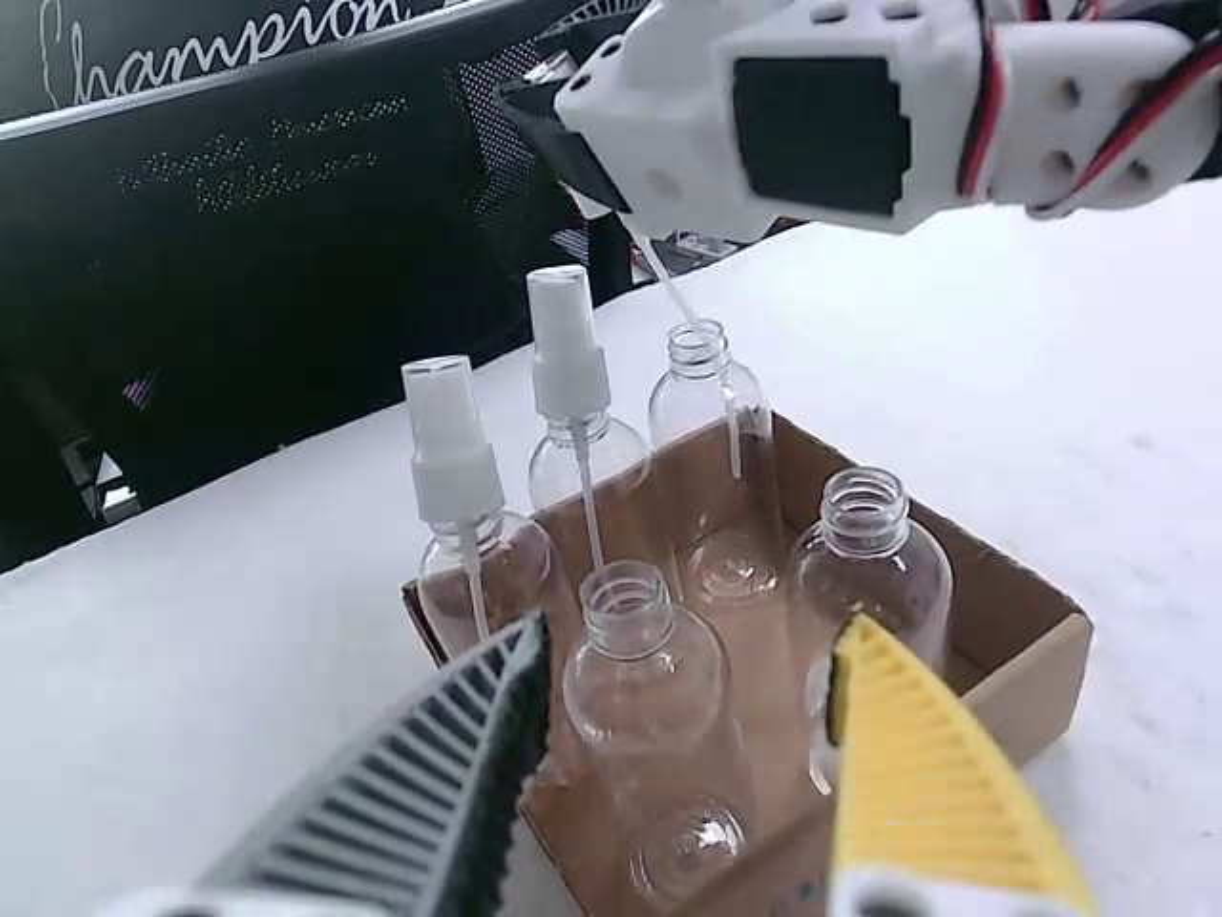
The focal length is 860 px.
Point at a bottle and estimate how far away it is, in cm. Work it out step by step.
Pixel: (646, 677)
Edge pixels: (588, 754), (730, 699)
Size in pixels = sqrt((730 - 588)**2 + (754 - 699)**2) = 152 px
Physical size ~ 3.5 cm
Depth = focal length * physical size / size in pixels = 860 * 3.5 / 152 = 19.8 cm
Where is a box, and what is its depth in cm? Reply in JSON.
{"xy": [1037, 686], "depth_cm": 23.8}
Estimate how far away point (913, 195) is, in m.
0.136
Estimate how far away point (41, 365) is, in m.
0.544
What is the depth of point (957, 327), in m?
0.461
